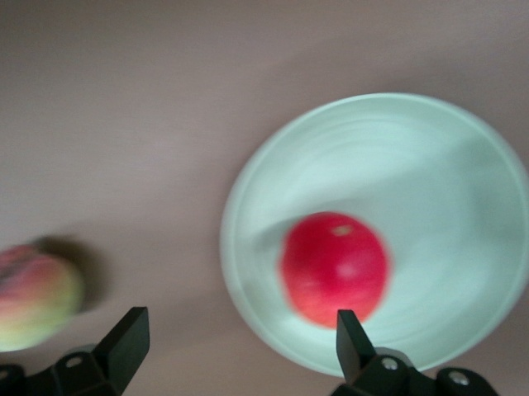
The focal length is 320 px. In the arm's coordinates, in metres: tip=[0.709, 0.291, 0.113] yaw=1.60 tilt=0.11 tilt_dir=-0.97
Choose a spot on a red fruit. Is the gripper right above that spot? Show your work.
Red fruit: pixel (335, 260)
Where the gripper would land: (263, 250)
Error right in the picture: about 0.053 m
Error up in the picture: about 0.008 m (measured parallel to the ground, though from here the point appears below the landing spot)
Picture right, in the arm's axes = (cos(yaw), sin(yaw)) = (cos(1.60), sin(1.60)) = (-0.029, 1.000)
Picture up, in the arm's axes = (-sin(yaw), cos(yaw)) = (-1.000, -0.029)
Move = error right * picture right + error up * picture up = 0.053 * (-0.029, 1.000) + 0.008 * (-1.000, -0.029) = (-0.010, 0.053) m
New position = tip + move = (0.709, 0.291) + (-0.010, 0.053) = (0.699, 0.344) m
Length of the move = sqrt((-0.010)^2 + 0.053^2) = 0.054 m
Lined up (within 0.02 m)? 0.054 >= 0.02, so no
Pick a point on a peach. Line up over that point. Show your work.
Peach: pixel (41, 285)
Where the gripper would land: (263, 250)
Error right in the picture: about -0.160 m
Error up in the picture: about -0.013 m
Picture right, in the arm's axes = (cos(yaw), sin(yaw)) = (cos(1.60), sin(1.60)) = (-0.029, 1.000)
Picture up, in the arm's axes = (-sin(yaw), cos(yaw)) = (-1.000, -0.029)
Move = error right * picture right + error up * picture up = -0.160 * (-0.029, 1.000) + (-0.013) * (-1.000, -0.029) = (0.018, -0.160) m
New position = tip + move = (0.709, 0.291) + (0.018, -0.160) = (0.727, 0.131) m
Length of the move = sqrt(0.018^2 + (-0.160)^2) = 0.161 m
Already lined up (within 0.02 m)? 0.161 >= 0.02, so no
